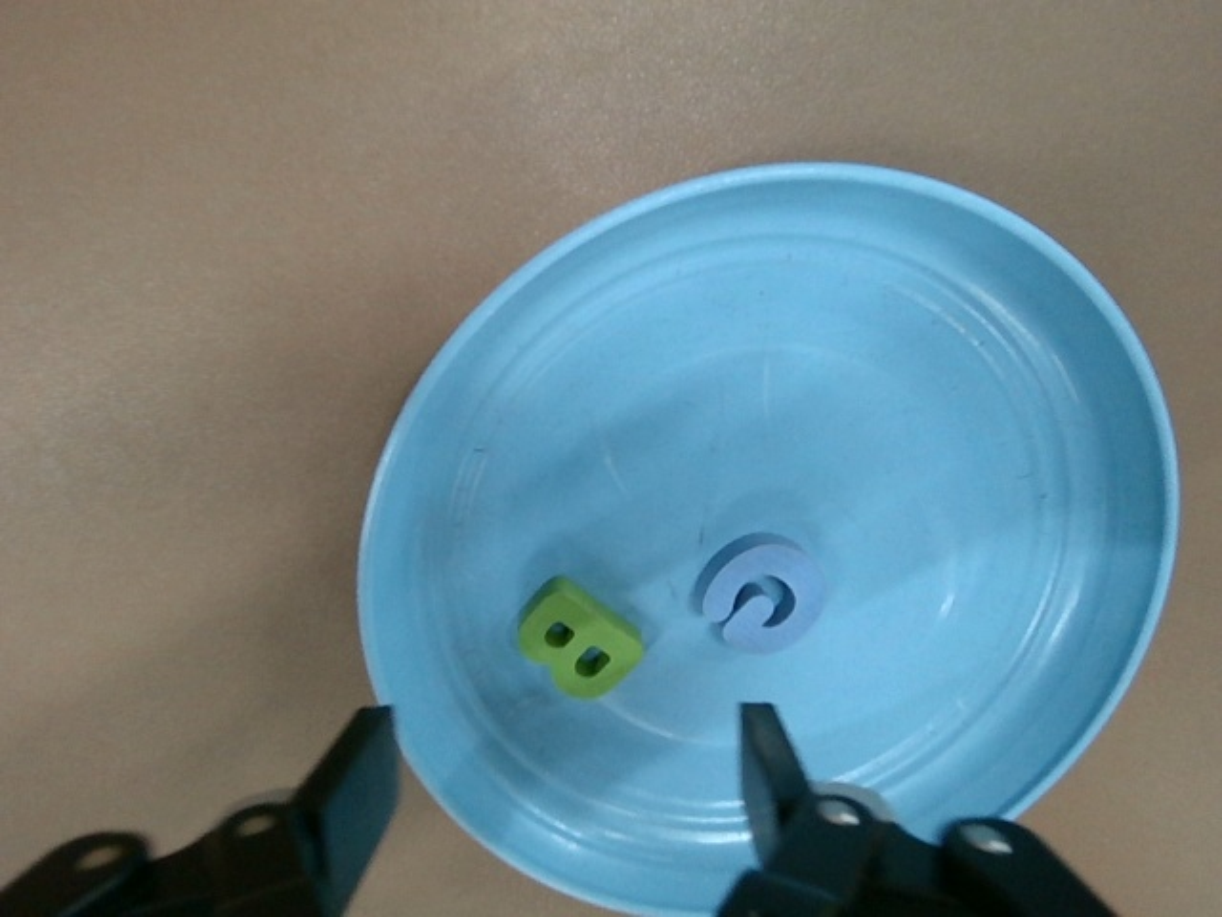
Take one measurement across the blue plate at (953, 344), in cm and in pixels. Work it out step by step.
Actual size ≈ 19.1 cm
Edge pixels: (367, 656), (1163, 398)
Apparent size = √((1163 - 367)² + (656 - 398)²) = 837 px
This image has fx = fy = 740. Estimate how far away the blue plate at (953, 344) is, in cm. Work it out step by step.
Distance = focal length × actual size / apparent size = 740 × 19.1 / 837 = 16.9 cm
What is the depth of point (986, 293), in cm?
17.0
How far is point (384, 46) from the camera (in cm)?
15.7
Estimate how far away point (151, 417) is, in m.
0.176
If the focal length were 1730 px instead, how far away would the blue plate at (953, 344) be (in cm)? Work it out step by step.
Distance = focal length × actual size / apparent size = 1730 × 19.1 / 837 = 39.5 cm
